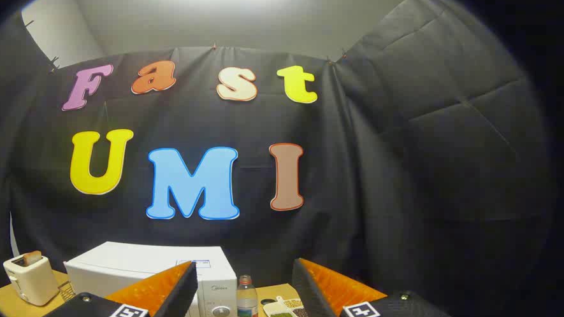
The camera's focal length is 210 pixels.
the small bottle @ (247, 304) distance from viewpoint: 35.3 centimetres
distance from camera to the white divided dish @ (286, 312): 45.6 centimetres
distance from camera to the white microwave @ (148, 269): 31.0 centimetres
